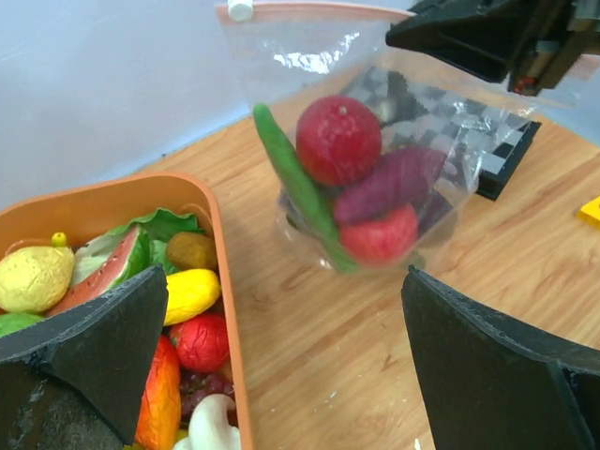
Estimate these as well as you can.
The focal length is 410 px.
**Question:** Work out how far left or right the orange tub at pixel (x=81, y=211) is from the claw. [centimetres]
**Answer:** left: 24.2

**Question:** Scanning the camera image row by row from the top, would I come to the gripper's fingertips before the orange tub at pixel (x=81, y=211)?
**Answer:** no

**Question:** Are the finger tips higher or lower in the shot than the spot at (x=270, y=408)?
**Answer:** higher

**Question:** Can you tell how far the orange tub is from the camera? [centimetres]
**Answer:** 47.2

